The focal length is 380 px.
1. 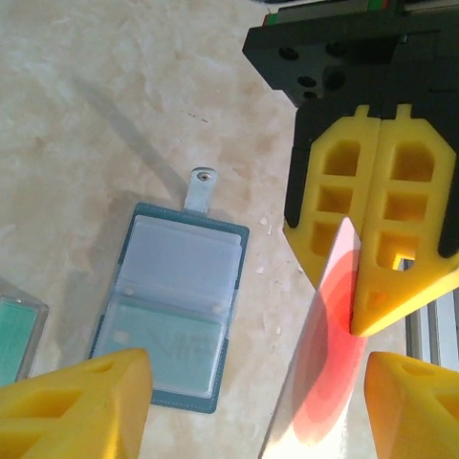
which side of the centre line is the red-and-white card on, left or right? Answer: right
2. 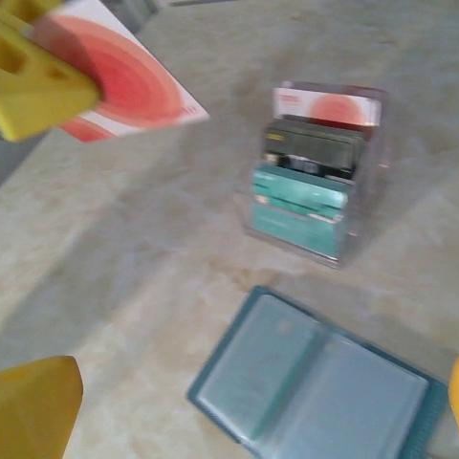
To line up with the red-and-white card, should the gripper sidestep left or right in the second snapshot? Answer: left
